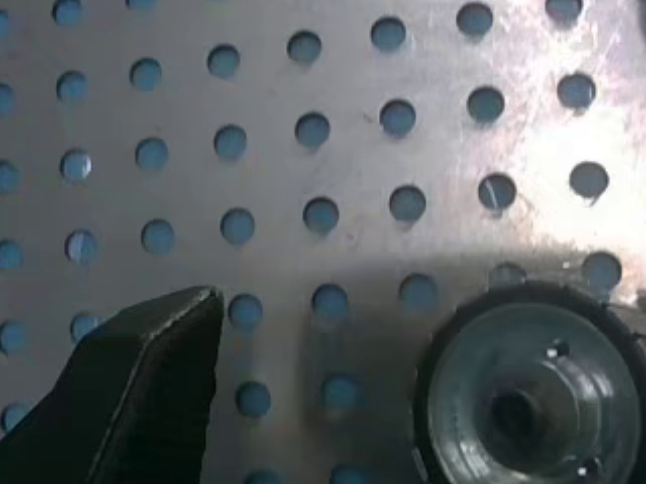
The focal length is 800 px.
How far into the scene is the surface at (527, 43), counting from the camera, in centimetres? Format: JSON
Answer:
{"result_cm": 13.5}
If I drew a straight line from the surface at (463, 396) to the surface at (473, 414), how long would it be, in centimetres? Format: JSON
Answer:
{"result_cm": 0.3}
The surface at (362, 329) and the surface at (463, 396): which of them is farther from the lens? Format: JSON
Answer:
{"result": "surface at (362, 329)"}
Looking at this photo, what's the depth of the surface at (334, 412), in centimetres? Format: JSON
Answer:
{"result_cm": 13.5}
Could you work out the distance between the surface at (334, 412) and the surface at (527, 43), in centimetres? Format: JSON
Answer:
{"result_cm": 7.1}
